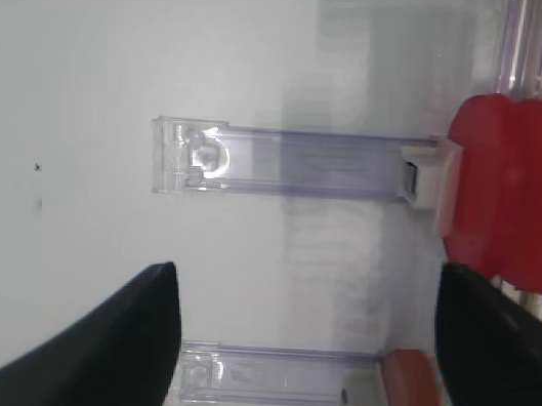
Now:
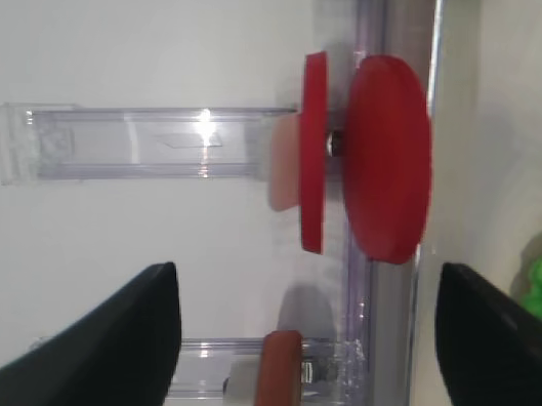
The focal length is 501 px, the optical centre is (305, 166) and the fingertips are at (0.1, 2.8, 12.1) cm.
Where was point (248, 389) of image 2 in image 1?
[371, 402]
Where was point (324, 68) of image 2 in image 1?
[506, 110]
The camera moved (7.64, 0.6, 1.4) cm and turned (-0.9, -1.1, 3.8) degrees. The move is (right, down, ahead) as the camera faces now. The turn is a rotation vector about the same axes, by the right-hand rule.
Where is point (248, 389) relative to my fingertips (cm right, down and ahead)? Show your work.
Same point in image 1: (371, 402)
Lens distortion: small
Without the rotation = (371, 402) rotated by (0.9, 1.1, -3.8) degrees = (395, 388)
Parallax in x = 395 - 248 = 147 px
Pixels from centre = 395 - 305 = 90 px
Depth = (focal length * move right - pixels from centre * move ahead) / parallax = (501 * 7.64 - 90 * 1.4) / 147 = (3827.64 - 126) / 147 = 3701.64 / 147 = 25.2 cm
Right of the camera = (x - centre x) * depth / focal length = (248 - 305) * 25.2 / 501 = -2.9 cm
Down from the camera = (y - centre y) * depth / focal length = (389 - 166) * 25.2 / 501 = 11.2 cm
From the fingertips = (right, down, depth) - fingertips = (-2.9, 11.2, 25.2) - (0.1, 2.8, 12.1) = (-3.0, 8.4, 13.1) cm
Between the fingers? no
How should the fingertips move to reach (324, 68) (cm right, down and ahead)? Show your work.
Same point in image 1: (506, 110)
Lens distortion: small
Without the rotation = (506, 110) rotated by (0.9, 1.1, -3.8) degrees = (513, 88)
Parallax in x = 513 - 324 = 189 px
Pixels from centre = 513 - 305 = 208 px
Depth = (focal length * move right - pixels from centre * move ahead) / parallax = (501 * 7.64 - 208 * 1.4) / 189 = (3827.64 - 291.2) / 189 = 3536.44 / 189 = 18.7 cm
Right of the camera = (x - centre x) * depth / focal length = (324 - 305) * 18.7 / 501 = 0.7 cm
Down from the camera = (y - centre y) * depth / focal length = (68 - 166) * 18.7 / 501 = -3.7 cm
From the fingertips = (right, down, depth) - fingertips = (0.7, -3.7, 18.7) - (0.1, 2.8, 12.1) = (0.6, -6.5, 6.6) cm
Between the fingers? no
